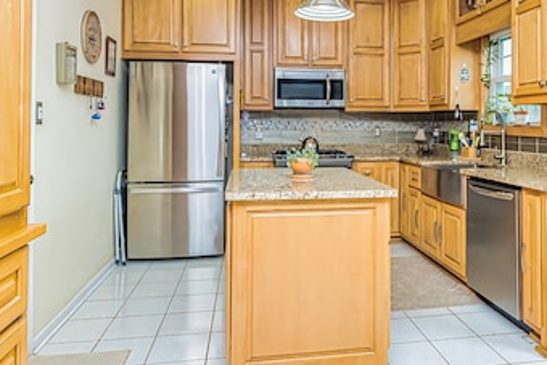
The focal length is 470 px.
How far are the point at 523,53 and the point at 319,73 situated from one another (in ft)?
7.17

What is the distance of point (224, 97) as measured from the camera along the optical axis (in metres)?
4.21

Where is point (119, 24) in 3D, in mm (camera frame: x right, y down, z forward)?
(-1290, -1353, 4020)

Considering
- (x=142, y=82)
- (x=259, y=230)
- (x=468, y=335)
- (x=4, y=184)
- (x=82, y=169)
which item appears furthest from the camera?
(x=142, y=82)

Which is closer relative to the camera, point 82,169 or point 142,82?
point 82,169

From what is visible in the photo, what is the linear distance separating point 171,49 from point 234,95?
69 centimetres

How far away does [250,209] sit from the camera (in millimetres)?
2153

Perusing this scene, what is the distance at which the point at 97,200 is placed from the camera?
3.69 metres

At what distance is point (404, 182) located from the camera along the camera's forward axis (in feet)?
15.0

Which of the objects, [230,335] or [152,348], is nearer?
[230,335]

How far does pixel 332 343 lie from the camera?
7.37ft

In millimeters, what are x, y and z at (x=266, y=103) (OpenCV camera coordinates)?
(-58, -806, 4704)

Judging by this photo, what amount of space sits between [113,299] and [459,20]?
11.6 feet

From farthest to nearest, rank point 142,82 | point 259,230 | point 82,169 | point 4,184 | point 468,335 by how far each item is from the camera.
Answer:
point 142,82 → point 82,169 → point 468,335 → point 259,230 → point 4,184

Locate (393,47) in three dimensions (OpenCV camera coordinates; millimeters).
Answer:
(1269, -1426, 4715)

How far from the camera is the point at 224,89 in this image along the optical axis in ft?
13.8

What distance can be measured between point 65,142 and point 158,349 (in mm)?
1324

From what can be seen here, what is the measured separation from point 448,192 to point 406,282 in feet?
2.47

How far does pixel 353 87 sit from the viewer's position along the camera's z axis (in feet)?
15.6

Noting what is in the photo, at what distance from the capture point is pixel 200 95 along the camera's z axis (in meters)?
4.16

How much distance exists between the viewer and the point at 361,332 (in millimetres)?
2254

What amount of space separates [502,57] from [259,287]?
3.03 m

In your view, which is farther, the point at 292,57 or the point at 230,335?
the point at 292,57
